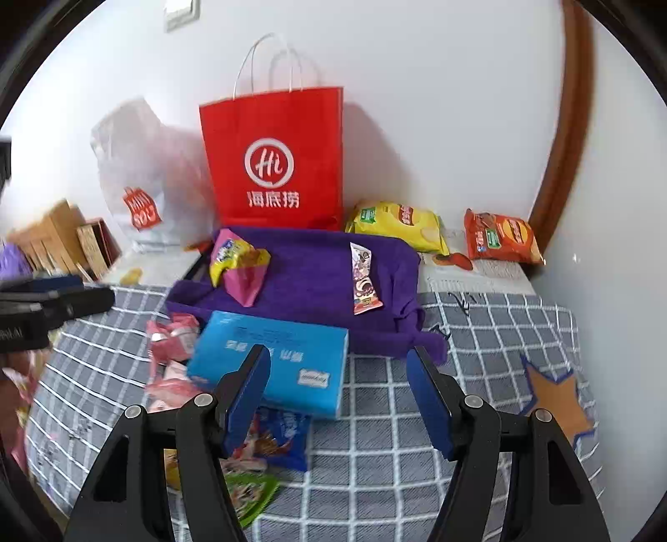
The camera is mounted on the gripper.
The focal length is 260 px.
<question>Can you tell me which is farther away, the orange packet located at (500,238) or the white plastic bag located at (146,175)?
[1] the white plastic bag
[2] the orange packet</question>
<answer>2</answer>
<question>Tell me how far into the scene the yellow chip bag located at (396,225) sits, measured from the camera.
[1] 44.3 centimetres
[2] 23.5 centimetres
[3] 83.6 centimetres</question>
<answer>1</answer>
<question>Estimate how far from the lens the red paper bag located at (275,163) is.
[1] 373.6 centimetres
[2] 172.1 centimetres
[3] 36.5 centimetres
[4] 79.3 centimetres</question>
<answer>3</answer>
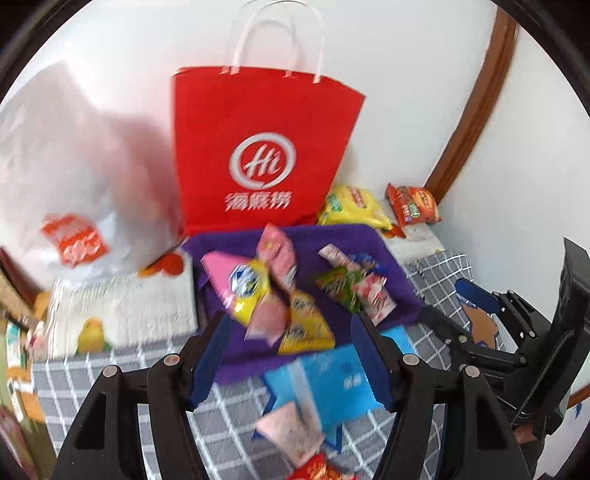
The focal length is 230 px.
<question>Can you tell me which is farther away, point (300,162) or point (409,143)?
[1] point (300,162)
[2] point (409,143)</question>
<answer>2</answer>
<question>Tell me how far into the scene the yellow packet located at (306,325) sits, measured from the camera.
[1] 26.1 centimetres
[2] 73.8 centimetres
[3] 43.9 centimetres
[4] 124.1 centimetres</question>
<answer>1</answer>
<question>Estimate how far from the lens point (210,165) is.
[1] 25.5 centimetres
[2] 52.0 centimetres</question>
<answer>1</answer>
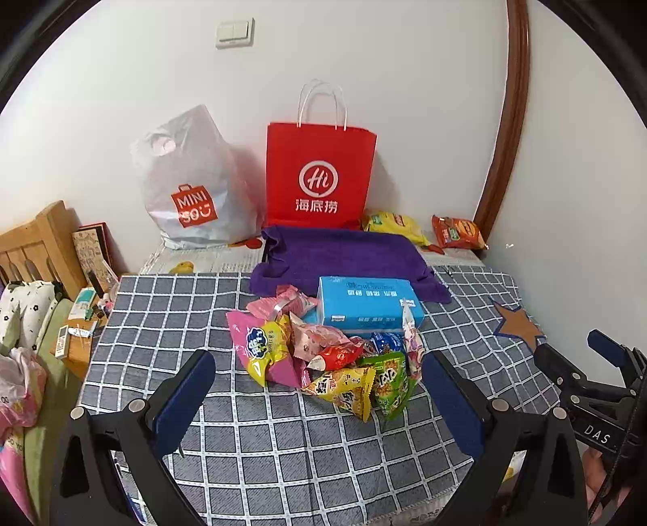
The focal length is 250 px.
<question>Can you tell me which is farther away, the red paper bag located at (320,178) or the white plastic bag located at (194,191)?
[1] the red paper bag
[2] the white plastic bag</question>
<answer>1</answer>
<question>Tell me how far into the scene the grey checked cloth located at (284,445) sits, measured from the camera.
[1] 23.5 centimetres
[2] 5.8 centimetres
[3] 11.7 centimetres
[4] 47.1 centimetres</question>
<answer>1</answer>
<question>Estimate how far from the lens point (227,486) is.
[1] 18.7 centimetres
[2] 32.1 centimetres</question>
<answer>1</answer>
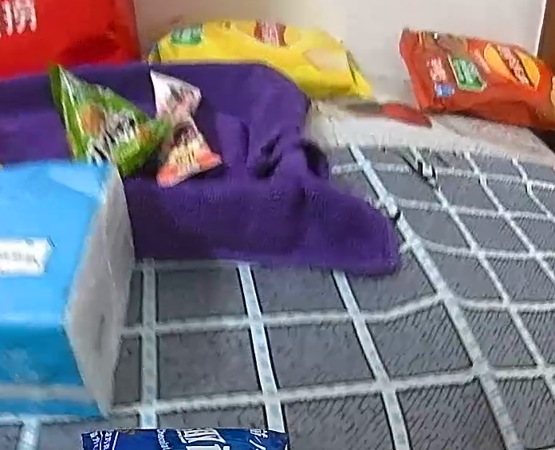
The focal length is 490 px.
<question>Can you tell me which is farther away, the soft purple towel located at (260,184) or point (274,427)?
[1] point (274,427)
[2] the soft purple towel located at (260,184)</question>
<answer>2</answer>
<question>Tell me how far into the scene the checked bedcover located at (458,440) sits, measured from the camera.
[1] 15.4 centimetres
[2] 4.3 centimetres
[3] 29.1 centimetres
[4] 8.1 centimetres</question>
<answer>1</answer>
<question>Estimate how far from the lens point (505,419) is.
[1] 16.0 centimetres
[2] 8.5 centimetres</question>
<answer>1</answer>
